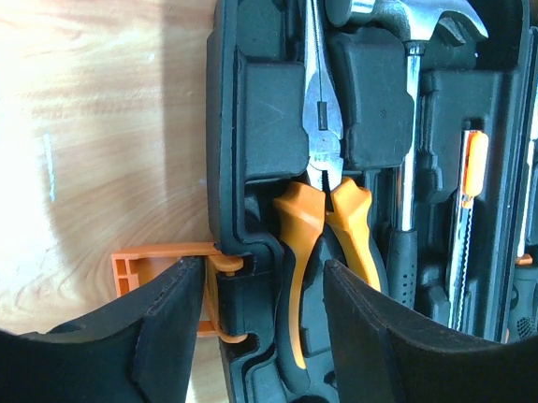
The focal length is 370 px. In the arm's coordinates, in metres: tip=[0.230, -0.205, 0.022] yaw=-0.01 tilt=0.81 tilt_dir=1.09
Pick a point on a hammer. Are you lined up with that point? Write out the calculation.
Hammer: pixel (410, 14)
Where the gripper would land, going straight down: (263, 264)
Gap right in the picture ≈ 0.048 m
Gap up in the picture ≈ 0.097 m
Picture right, in the arm's axes = (cos(yaw), sin(yaw)) = (cos(-0.01), sin(-0.01)) = (1.000, -0.010)
Picture up, in the arm's axes = (-sin(yaw), cos(yaw)) = (0.010, 1.000)
Move = gap right × picture right + gap up × picture up = 0.048 × (1.000, -0.010) + 0.097 × (0.010, 1.000) = (0.049, 0.097) m
Target = tip + move = (0.230, -0.205) + (0.049, 0.097) = (0.279, -0.108) m
Length of the move = √(0.049² + 0.097²) = 0.109 m
Lined up (within 0.02 m)? 0.109 ≥ 0.02, so no
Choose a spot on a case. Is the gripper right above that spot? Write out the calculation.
Case: pixel (478, 85)
Where the gripper would land, going straight down: (263, 264)
Gap right in the picture ≈ 0.089 m
Gap up in the picture ≈ 0.076 m
Picture right, in the arm's axes = (cos(yaw), sin(yaw)) = (cos(-0.01), sin(-0.01)) = (1.000, -0.010)
Picture up, in the arm's axes = (-sin(yaw), cos(yaw)) = (0.010, 1.000)
Move = gap right × picture right + gap up × picture up = 0.089 × (1.000, -0.010) + 0.076 × (0.010, 1.000) = (0.090, 0.075) m
Target = tip + move = (0.230, -0.205) + (0.090, 0.075) = (0.320, -0.130) m
Length of the move = √(0.090² + 0.075²) = 0.117 m
Lined up (within 0.02 m)? 0.117 ≥ 0.02, so no
